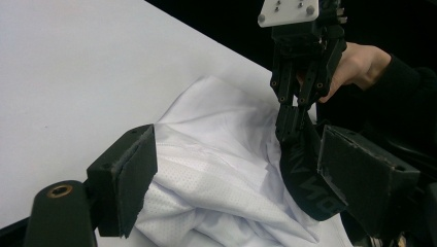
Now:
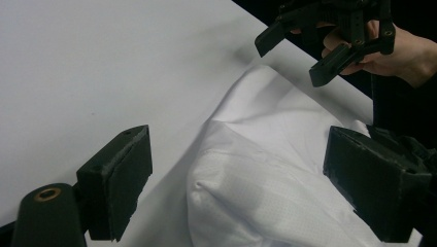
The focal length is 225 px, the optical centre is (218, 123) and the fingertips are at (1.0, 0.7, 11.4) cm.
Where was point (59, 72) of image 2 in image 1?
[14, 94]
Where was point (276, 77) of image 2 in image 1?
[221, 85]
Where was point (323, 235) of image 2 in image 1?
[244, 201]
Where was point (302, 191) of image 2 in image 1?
[229, 170]
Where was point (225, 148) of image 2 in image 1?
[160, 141]
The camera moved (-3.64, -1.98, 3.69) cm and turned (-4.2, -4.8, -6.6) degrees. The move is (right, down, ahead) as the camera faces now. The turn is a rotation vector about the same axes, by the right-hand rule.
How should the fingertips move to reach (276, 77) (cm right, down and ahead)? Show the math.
Same point in image 1: (221, 85)
Lens distortion: small
With the camera's turn undone = (221, 85) rotated by (4.2, 4.8, 6.6) degrees = (245, 69)
Parallax in x = 245 - 276 = -31 px
Pixels from centre = 245 - 218 = 27 px
Depth = (focal length * move right - pixels from centre * move ahead) / parallax = (225 * (-3.64) - 27 * 3.69) / (-31) = (-819 - 99.63) / (-31) = -918.63 / (-31) = 29.6 cm
Right of the camera = (x - centre x) * depth / focal length = (276 - 218) * 29.6 / 225 = 7.6 cm
Down from the camera = (y - centre y) * depth / focal length = (77 - 123) * 29.6 / 225 = -6.1 cm
Offset = (right, down, depth) - fingertips = (7.6, -6.1, 29.6) - (1.0, 0.7, 11.4) = (6.6, -6.8, 18.2) cm
Is that point where the fingertips would close? no
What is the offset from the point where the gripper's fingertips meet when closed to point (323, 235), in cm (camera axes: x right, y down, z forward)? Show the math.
Same point in image 1: (244, 201)
Lens distortion: small
With the camera's turn undone = (244, 201) rotated by (4.2, 4.8, 6.6) degrees = (254, 187)
Parallax in x = 254 - 323 = -69 px
Pixels from centre = 254 - 218 = 36 px
Depth = (focal length * move right - pixels from centre * move ahead) / parallax = (225 * (-3.64) - 36 * 3.69) / (-69) = (-819 - 132.84) / (-69) = -951.84 / (-69) = 13.8 cm
Right of the camera = (x - centre x) * depth / focal length = (323 - 218) * 13.8 / 225 = 6.4 cm
Down from the camera = (y - centre y) * depth / focal length = (235 - 123) * 13.8 / 225 = 6.9 cm
Offset = (right, down, depth) - fingertips = (6.4, 6.9, 13.8) - (1.0, 0.7, 11.4) = (5.4, 6.2, 2.4) cm
Is that point where the fingertips would close? no
